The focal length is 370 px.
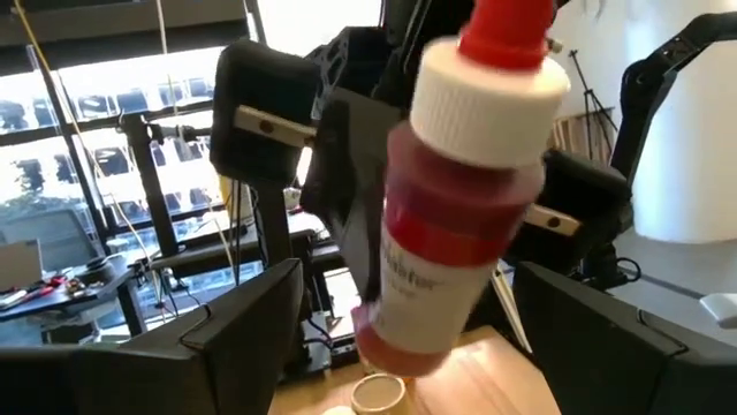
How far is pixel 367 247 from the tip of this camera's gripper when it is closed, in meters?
0.015

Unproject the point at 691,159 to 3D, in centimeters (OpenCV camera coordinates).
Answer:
(223.4, -36.0, 257.7)

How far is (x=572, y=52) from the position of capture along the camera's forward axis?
3.192 metres

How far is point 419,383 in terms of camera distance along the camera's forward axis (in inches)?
22.00

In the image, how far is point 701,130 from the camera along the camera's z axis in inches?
97.86

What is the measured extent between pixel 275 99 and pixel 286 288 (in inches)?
3.94

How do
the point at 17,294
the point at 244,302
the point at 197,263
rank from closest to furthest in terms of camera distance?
the point at 244,302 < the point at 197,263 < the point at 17,294

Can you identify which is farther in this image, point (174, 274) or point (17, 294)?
point (17, 294)

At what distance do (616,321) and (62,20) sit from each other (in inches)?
142.91

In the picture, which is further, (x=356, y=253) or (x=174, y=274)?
(x=174, y=274)

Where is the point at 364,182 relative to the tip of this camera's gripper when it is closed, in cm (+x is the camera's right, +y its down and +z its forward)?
(-1.3, -2.9, 2.1)

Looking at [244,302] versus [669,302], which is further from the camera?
[669,302]

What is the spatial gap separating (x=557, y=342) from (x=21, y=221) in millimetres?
3713

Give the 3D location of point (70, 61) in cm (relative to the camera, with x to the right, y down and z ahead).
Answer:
(-219.1, -108.7, 268.2)

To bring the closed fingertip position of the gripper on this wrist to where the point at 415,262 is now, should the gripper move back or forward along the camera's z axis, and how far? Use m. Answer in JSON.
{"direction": "back", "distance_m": 0.026}

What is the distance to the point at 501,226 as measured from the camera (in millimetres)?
75

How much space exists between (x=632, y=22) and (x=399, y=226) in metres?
3.614

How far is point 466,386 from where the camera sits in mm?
534

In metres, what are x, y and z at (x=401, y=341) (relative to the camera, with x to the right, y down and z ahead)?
(0.008, 0.036, 0.102)

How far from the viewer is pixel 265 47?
0.156 meters

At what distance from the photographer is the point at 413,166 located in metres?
0.074

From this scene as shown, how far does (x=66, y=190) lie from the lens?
2.828 m

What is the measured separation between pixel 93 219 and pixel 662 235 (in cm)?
443.9

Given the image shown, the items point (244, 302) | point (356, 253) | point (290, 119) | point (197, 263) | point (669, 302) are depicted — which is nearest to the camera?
point (244, 302)

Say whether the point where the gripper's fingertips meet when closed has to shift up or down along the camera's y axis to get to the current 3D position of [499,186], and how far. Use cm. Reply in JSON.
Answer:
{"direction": "up", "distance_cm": 2.4}

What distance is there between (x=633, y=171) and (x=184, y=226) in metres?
3.038

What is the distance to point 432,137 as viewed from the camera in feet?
0.230
